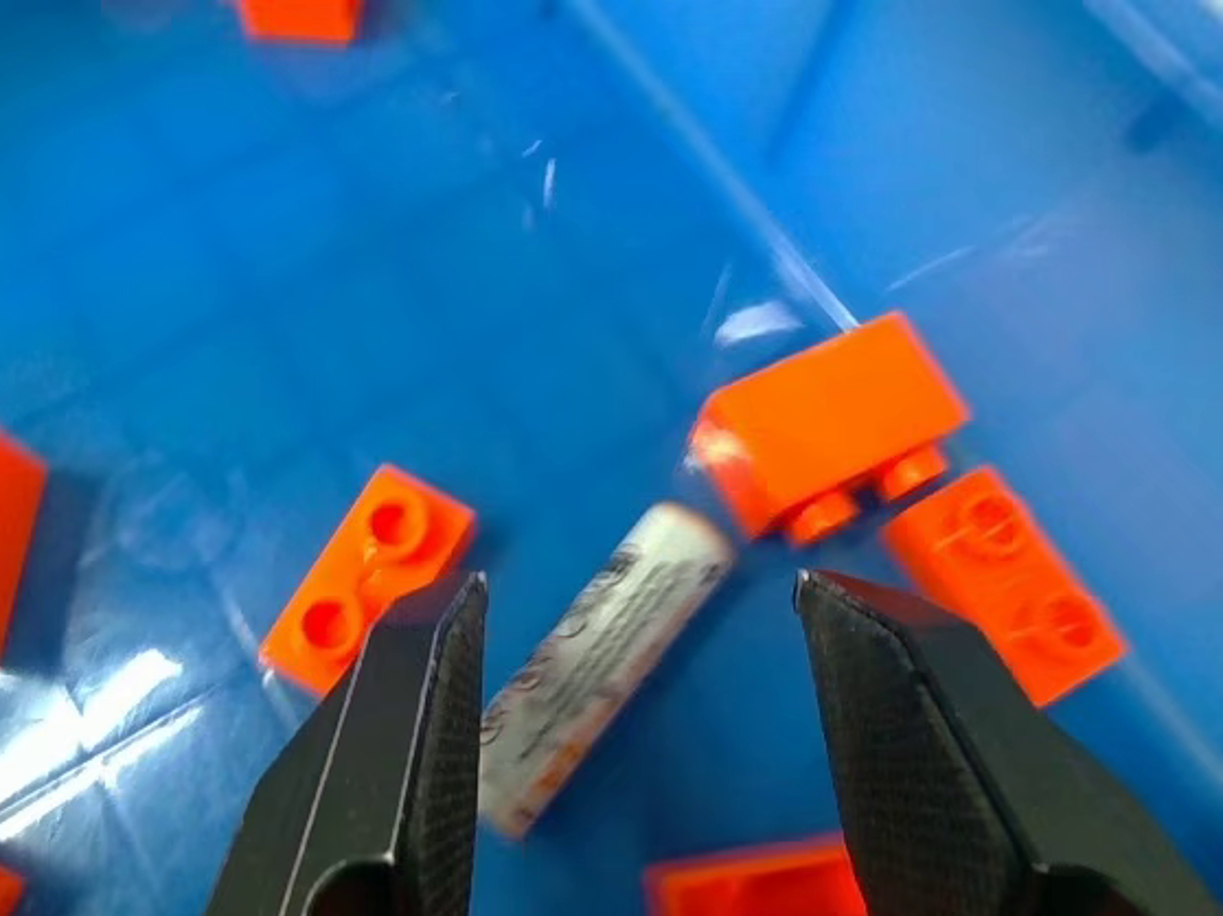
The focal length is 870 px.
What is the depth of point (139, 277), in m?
0.161
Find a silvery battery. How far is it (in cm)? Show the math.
Location: (544, 722)
Edge pixels: (551, 635), (629, 695)
Size in the image = √((629 − 551)² + (695 − 635)²) = 98 px
Actual size ≈ 1.4 cm
Distance = focal length × actual size ÷ size in the image = 870 × 1.4 ÷ 98 = 12.4 cm
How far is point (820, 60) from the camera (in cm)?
13.8
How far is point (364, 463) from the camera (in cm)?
14.9
